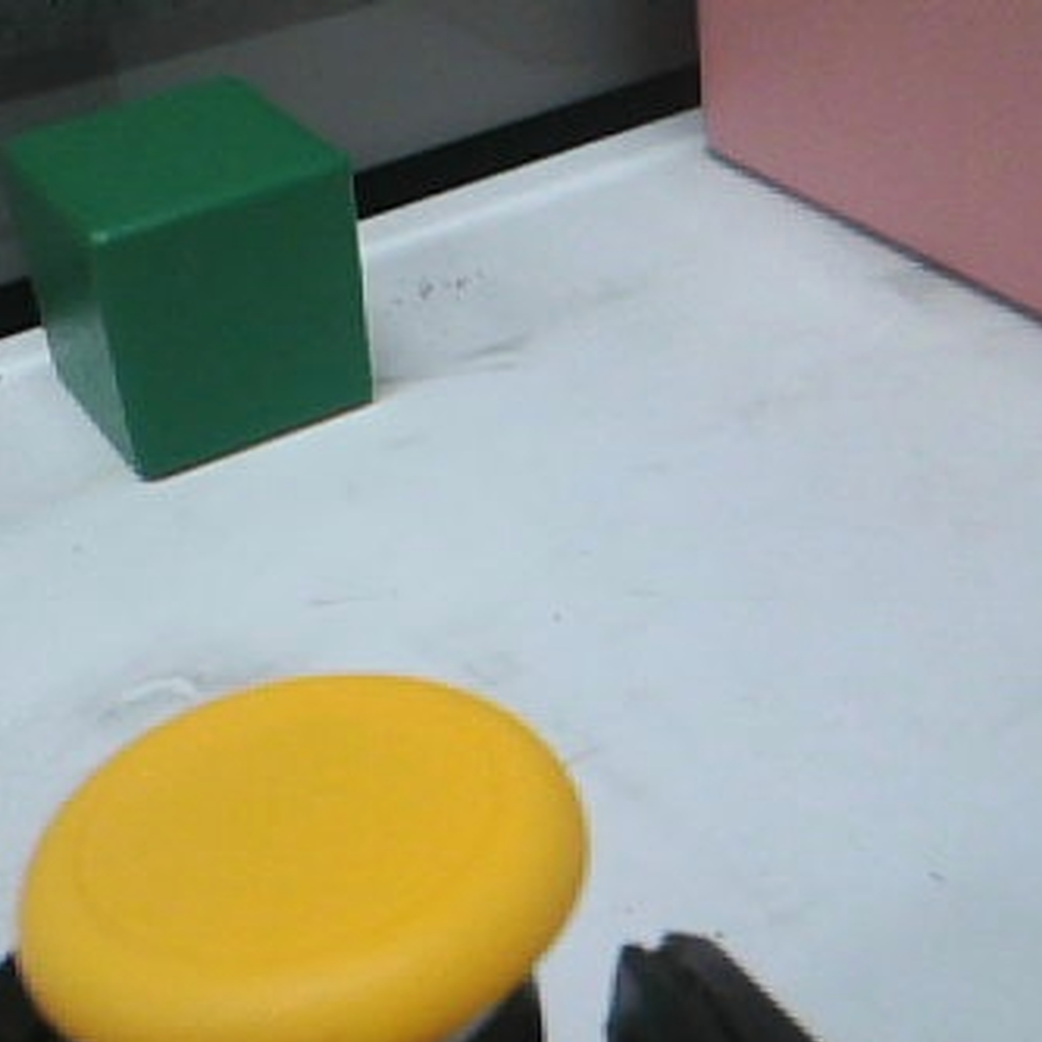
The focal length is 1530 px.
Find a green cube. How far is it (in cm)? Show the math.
Position in the image: (186, 220)
Edges: (156, 98), (250, 442)
Apparent span = √((250 - 156)² + (442 - 98)²) = 357 px
Real span ≈ 6.5 cm
Distance = focal length · real span / apparent span = 1530 · 6.5 / 357 = 27.9 cm
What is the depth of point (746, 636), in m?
0.24
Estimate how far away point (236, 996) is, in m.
0.09
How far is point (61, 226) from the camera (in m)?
0.26
